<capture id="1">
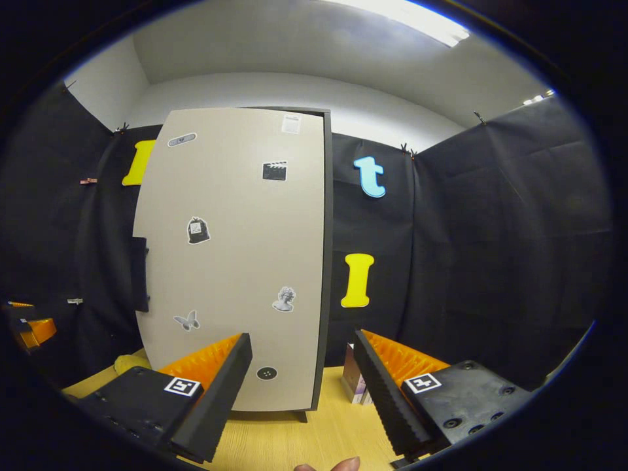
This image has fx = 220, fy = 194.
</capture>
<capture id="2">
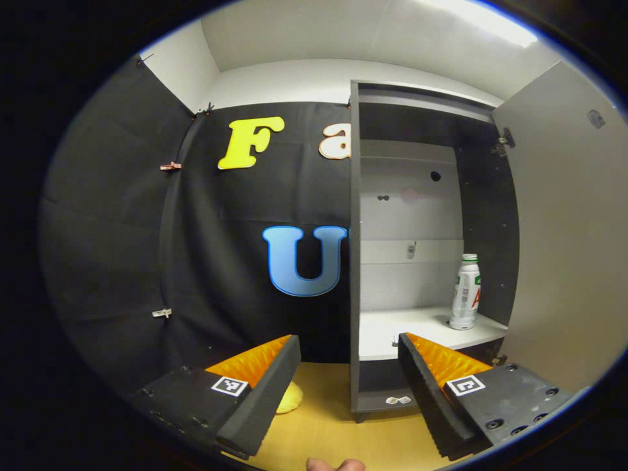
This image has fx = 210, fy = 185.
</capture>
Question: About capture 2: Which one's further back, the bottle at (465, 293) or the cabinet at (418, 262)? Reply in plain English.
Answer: The cabinet sits farther back.

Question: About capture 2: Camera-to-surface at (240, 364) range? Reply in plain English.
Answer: 9.9 cm or so.

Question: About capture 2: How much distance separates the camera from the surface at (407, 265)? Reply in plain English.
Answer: 57.9 cm.

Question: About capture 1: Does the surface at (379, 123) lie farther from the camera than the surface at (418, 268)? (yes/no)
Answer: yes

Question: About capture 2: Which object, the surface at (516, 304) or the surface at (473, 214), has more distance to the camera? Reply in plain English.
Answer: The surface at (473, 214), by depth.

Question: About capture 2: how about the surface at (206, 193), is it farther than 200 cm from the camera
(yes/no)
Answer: no

